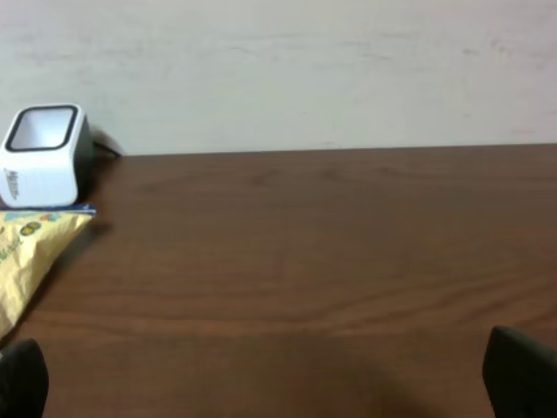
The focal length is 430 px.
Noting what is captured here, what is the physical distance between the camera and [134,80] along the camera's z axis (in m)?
0.560

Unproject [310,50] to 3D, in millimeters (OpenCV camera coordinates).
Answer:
(40, -202, 554)

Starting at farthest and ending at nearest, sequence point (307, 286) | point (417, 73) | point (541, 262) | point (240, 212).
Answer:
point (417, 73) → point (240, 212) → point (541, 262) → point (307, 286)

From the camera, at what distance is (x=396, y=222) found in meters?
0.451

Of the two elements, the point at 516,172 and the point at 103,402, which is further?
the point at 516,172

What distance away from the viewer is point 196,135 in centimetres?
60.1

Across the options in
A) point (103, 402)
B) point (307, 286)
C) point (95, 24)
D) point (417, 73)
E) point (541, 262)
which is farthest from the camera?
point (417, 73)

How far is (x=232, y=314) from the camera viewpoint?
337mm

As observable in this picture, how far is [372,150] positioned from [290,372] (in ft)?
1.302

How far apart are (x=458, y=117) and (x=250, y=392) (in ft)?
1.605

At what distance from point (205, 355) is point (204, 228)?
0.555 ft

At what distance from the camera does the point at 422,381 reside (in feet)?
0.928

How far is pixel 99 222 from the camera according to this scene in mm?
455

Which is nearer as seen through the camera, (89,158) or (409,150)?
(89,158)

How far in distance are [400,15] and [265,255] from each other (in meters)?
0.353

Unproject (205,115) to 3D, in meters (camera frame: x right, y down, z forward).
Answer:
(-0.100, -0.128, 0.588)

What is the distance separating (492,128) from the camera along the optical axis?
61.5 centimetres

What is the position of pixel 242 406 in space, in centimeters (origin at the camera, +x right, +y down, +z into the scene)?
(-2.3, 12.4, 26.6)

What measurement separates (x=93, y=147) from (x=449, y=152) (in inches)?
19.66

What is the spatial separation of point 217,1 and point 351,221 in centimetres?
31.2

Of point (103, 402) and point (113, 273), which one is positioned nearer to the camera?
point (103, 402)

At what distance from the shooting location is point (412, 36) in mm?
552

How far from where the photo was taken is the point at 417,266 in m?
0.389
